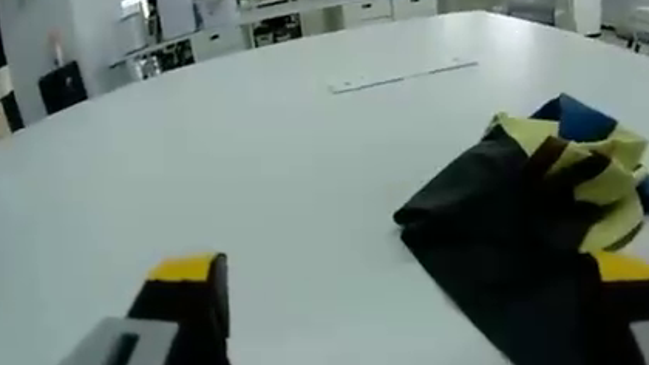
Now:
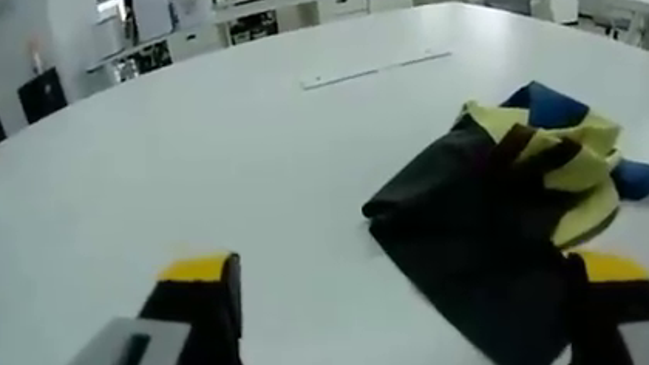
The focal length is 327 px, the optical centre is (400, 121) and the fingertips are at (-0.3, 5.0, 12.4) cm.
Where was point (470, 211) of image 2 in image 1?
[501, 221]
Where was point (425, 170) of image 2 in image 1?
[457, 180]
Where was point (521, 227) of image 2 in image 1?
[550, 238]
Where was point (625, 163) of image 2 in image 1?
out of view
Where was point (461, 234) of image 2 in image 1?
[491, 243]
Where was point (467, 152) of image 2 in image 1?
[498, 163]
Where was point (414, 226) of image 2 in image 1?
[446, 234]
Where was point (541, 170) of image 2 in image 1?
[572, 183]
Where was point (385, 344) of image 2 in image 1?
[413, 349]
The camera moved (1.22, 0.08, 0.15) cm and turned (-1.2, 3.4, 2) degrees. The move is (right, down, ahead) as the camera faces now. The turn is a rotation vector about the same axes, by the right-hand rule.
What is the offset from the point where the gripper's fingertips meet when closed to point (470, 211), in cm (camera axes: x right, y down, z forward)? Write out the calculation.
In image 1: (501, 221)
Lens distortion: too large to triangulate
Depth: about 23.8 cm
Right of the camera: about 5.3 cm
Down from the camera: about 6.8 cm
Offset = (right, down, depth) - fingertips = (5.3, 6.8, 23.8) - (-0.3, 5.0, 12.4) = (5.6, 1.8, 11.4) cm
Between the fingers? no
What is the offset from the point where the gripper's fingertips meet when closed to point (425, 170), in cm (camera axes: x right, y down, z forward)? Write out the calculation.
In image 1: (457, 180)
Lens distortion: small
With the camera's turn undone = (457, 180) rotated by (1.2, -3.4, -2) degrees = (439, 171)
Shift in x = 439 - 425 = 14 px
Pixels from centre = 439 - 400 = 39 px
Depth = (focal length * move right - pixels from centre * move ahead) / shift = (327 * 1.22 - 39 * 0.15) / 14 = (398.94 - 5.85) / 14 = 393.09 / 14 = 28.1 cm
Right of the camera = (x - centre x) * depth / focal length = (425 - 400) * 28.1 / 327 = 2.1 cm
Down from the camera = (y - centre y) * depth / focal length = (170 - 121) * 28.1 / 327 = 4.2 cm
Offset = (right, down, depth) - fingertips = (2.1, 4.2, 28.1) - (-0.3, 5.0, 12.4) = (2.4, -0.8, 15.7) cm
Between the fingers? no
